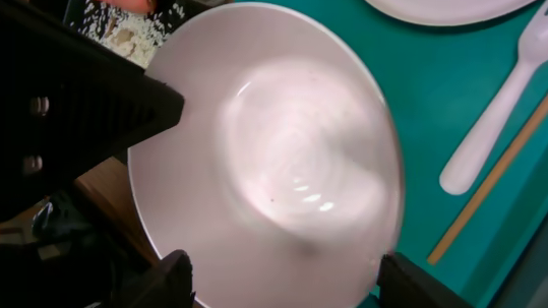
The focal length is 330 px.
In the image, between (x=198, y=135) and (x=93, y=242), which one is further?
(x=93, y=242)

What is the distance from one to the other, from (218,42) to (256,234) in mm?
92

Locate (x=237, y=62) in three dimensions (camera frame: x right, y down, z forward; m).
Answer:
(-0.016, -0.040, 0.144)

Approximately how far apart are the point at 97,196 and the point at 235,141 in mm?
354

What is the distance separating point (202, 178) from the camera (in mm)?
170

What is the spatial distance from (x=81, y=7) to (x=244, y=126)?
0.41m

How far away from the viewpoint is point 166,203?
0.521ft

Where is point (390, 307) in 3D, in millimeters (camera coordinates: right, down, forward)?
(31, 40, 86)

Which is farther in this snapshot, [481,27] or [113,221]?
[113,221]

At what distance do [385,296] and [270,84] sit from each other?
99 mm

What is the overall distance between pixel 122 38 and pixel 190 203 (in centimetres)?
32.0

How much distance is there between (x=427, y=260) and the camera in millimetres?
255

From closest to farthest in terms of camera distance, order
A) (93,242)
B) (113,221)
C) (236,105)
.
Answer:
(236,105) → (93,242) → (113,221)

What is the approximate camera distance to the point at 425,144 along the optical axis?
0.835 ft

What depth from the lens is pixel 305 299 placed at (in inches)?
5.16

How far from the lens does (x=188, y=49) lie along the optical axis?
0.439 feet

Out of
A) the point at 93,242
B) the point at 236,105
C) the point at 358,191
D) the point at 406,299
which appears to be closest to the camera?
the point at 406,299

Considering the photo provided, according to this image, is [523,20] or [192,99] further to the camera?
[523,20]

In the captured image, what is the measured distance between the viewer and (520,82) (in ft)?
0.71

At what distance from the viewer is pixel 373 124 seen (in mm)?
131

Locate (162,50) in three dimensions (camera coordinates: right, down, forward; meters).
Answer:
(-0.044, -0.041, 0.131)

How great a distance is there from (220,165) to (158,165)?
3.1 centimetres

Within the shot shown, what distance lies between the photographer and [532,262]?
0.20 m
